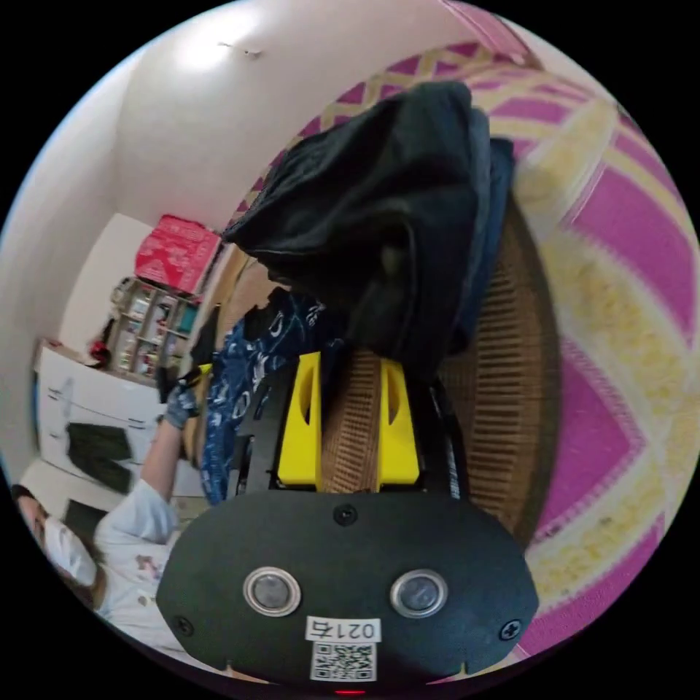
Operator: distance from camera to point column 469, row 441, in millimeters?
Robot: Looks like 136mm.
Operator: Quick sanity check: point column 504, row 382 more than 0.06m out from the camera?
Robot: Yes.
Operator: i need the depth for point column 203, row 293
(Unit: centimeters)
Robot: About 227.6cm from the camera.
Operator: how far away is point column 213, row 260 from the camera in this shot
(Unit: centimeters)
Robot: The depth is 228.1cm.
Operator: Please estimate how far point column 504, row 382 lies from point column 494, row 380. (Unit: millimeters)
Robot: Around 8mm, point to point.
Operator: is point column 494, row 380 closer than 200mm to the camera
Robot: Yes.
